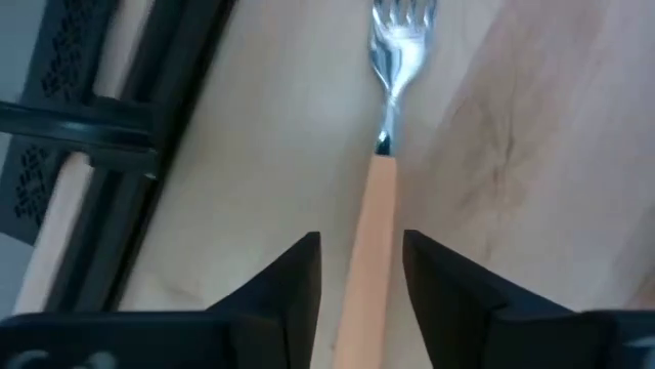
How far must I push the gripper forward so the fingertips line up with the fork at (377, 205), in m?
around 0.024 m
